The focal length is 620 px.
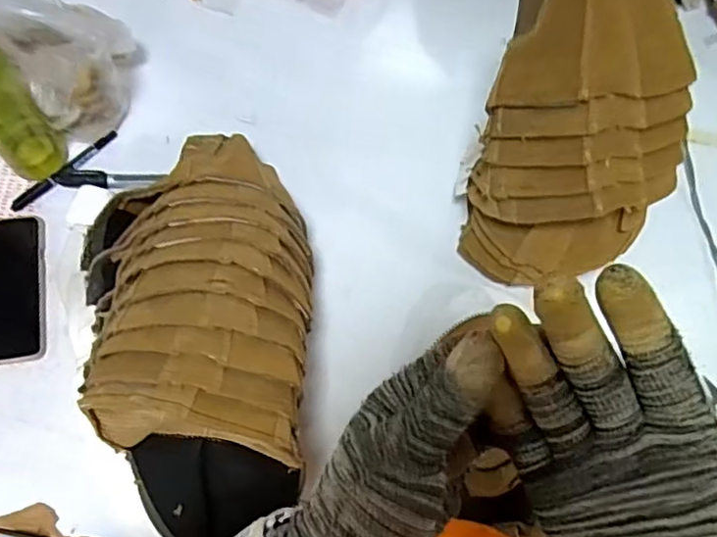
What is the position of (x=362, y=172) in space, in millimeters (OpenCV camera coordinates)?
(5, -108, 745)

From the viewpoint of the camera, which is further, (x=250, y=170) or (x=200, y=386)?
(x=250, y=170)

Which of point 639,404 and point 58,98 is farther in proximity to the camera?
point 58,98

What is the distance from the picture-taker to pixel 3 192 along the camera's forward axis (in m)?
0.731

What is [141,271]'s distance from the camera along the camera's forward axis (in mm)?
542

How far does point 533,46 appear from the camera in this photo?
52.8 centimetres

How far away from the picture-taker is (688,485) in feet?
0.741

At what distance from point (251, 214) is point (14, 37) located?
369 millimetres

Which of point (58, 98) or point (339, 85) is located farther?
point (339, 85)

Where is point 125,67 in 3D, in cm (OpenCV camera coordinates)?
(-28.5, -24.1, 79.7)

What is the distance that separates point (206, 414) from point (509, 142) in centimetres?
33.7

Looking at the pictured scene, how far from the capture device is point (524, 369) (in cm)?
24.0

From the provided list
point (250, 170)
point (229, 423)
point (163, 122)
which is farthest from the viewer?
point (163, 122)

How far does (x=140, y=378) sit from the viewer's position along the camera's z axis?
1.564 ft

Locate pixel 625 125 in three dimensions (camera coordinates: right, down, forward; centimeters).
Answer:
(21.1, -11.0, 50.6)

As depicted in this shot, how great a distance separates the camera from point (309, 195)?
2.422 feet

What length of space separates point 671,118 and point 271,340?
371mm

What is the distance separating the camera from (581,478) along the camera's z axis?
0.246 m

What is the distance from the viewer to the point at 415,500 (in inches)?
9.46

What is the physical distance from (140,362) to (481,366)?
33.2 cm

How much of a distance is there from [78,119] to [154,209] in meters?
0.248

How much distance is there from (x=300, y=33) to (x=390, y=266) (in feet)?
1.149

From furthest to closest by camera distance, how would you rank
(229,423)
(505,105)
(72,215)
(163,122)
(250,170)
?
1. (163,122)
2. (72,215)
3. (250,170)
4. (505,105)
5. (229,423)
